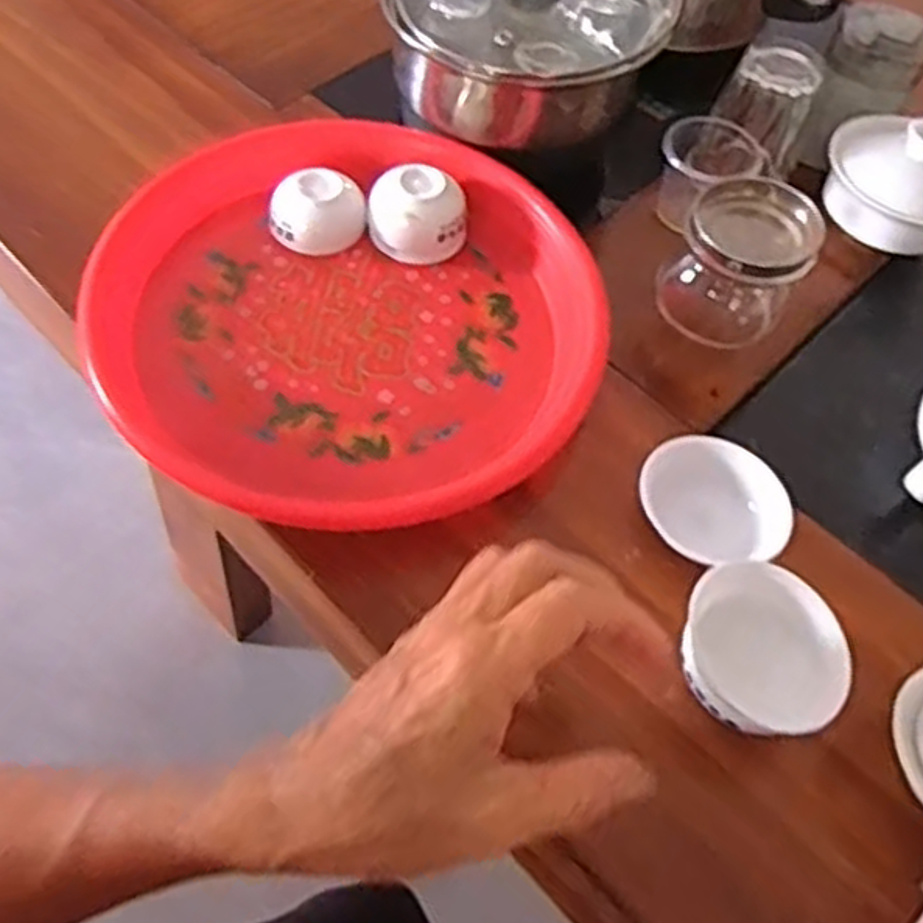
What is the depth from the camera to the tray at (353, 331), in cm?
50.4
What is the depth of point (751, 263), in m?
0.473
